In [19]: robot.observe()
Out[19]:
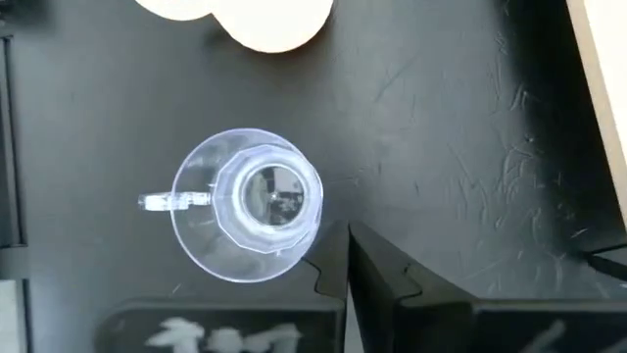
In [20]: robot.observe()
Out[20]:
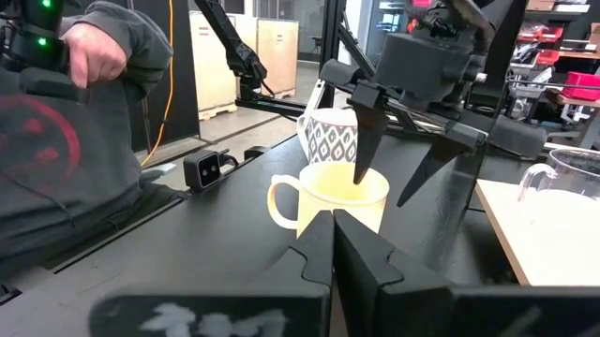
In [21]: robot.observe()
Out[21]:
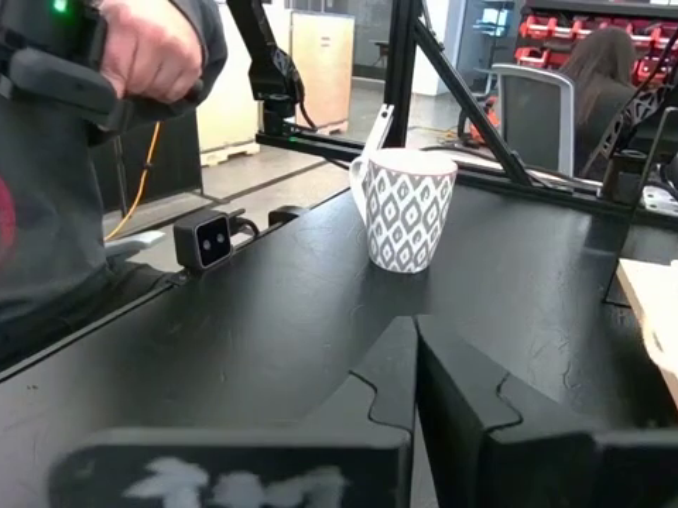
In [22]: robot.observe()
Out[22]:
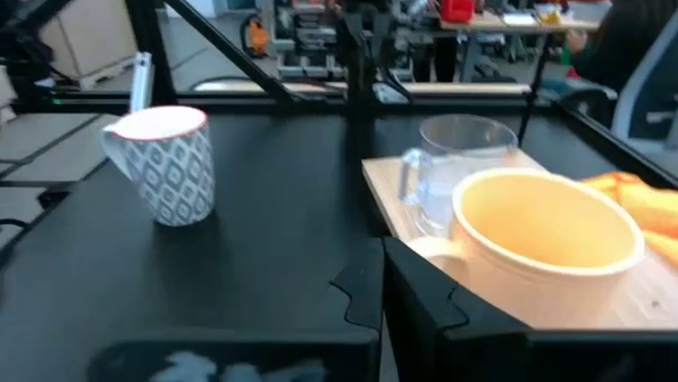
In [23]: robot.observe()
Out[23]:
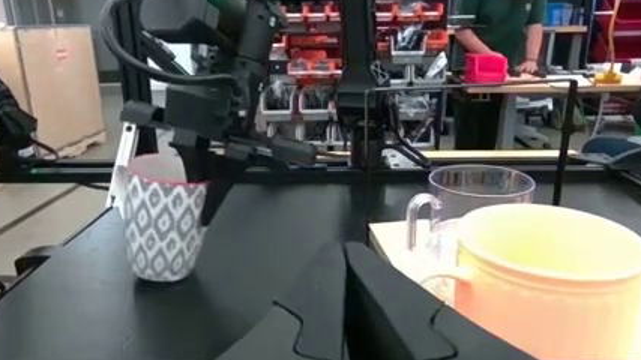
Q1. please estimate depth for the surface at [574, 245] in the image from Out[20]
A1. 10.7 inches, roughly.

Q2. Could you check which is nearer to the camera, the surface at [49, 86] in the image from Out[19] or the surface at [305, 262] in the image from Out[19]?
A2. The surface at [305, 262] in the image from Out[19], by the look of it.

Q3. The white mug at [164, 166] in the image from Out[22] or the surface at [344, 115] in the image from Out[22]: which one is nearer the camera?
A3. The white mug at [164, 166] in the image from Out[22] is in front.

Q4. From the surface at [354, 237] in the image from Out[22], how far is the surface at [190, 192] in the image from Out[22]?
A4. Around 6.8 inches.

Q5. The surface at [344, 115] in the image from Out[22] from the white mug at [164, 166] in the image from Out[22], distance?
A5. approx 15.0 inches

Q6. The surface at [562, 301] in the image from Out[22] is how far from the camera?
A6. Roughly 6.2 inches from the viewpoint.

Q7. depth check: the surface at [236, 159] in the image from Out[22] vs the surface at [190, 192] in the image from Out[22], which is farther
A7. The surface at [236, 159] in the image from Out[22] is the farther one.

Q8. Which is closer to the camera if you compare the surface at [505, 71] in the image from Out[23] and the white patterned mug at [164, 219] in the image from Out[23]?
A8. The white patterned mug at [164, 219] in the image from Out[23] sits closer.

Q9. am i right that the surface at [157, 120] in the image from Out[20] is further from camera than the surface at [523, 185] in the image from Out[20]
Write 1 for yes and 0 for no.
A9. 1

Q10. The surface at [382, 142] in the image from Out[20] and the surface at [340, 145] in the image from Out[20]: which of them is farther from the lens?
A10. The surface at [382, 142] in the image from Out[20] is the farther one.

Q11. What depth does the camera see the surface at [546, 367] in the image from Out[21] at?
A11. The surface at [546, 367] in the image from Out[21] sits about 13.1 inches away.

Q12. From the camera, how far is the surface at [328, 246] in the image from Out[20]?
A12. Roughly 3.0 inches from the viewpoint.

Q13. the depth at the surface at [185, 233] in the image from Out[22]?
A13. Somewhere near 15.1 inches.

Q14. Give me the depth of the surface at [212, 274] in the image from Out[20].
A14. That's 11.6 inches.

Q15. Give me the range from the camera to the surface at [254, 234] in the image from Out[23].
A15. Approximately 22.9 inches.

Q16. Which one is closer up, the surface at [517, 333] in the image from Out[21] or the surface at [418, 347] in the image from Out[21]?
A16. The surface at [418, 347] in the image from Out[21] is nearer the lens.

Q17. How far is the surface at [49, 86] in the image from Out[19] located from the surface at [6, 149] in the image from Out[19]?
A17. roughly 2.4 inches

